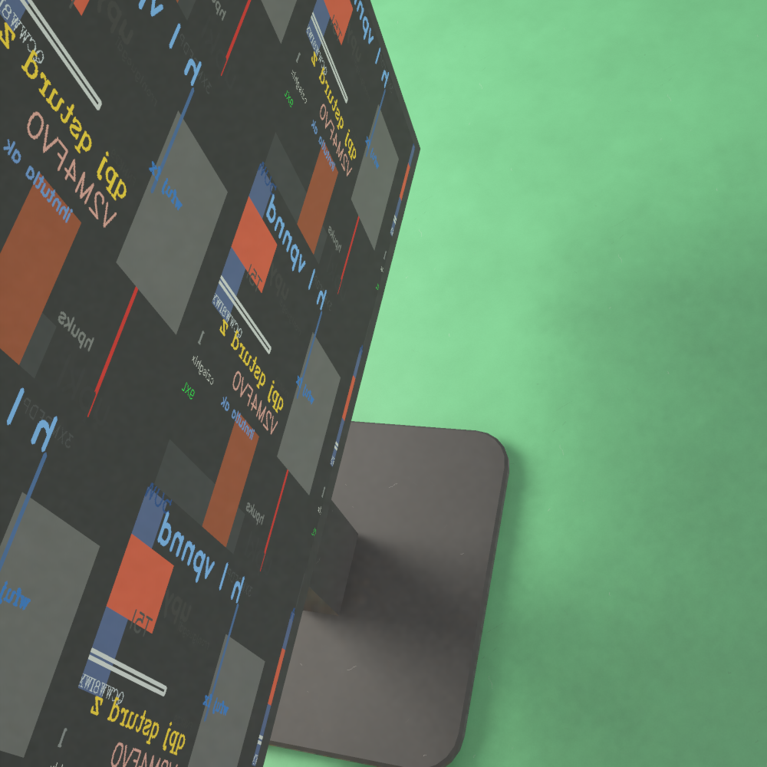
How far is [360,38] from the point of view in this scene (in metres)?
0.571

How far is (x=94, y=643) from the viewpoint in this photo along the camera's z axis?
360 millimetres

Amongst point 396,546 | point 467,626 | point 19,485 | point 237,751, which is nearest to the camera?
point 19,485

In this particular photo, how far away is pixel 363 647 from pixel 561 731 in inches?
5.01

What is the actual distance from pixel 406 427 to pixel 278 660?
21.0cm

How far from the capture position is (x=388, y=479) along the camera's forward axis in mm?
657

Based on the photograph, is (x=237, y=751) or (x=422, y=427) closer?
(x=237, y=751)

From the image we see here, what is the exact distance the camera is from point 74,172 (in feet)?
1.094

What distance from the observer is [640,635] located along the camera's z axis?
0.573 meters

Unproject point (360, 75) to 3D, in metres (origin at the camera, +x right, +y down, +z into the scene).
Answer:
(-0.013, -0.180, 0.574)

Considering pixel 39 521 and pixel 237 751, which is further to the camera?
pixel 237 751

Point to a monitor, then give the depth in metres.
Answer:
(218,399), 0.437 metres

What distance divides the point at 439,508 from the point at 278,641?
0.537 ft

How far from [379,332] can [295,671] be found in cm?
25.5

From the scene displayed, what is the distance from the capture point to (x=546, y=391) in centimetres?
66.9

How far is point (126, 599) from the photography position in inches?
14.85

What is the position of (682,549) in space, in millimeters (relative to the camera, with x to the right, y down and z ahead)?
(180, 100, 591)

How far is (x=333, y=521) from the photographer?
60.0 centimetres
